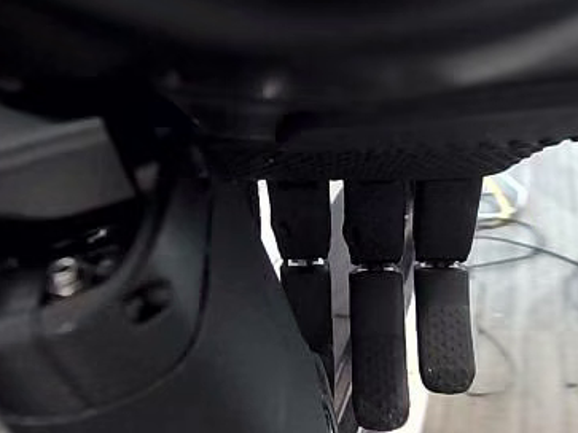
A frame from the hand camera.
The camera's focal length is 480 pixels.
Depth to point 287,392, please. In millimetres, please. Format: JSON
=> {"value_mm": 79}
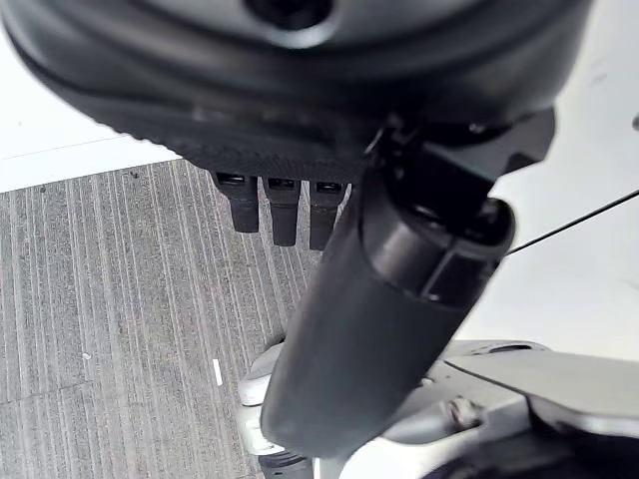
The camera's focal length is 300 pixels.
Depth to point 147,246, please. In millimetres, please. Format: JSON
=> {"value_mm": 664}
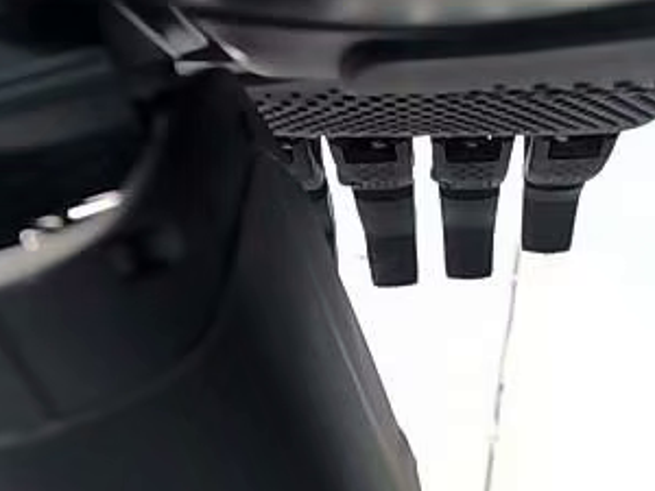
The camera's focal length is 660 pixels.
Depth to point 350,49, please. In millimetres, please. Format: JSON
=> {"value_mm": 63}
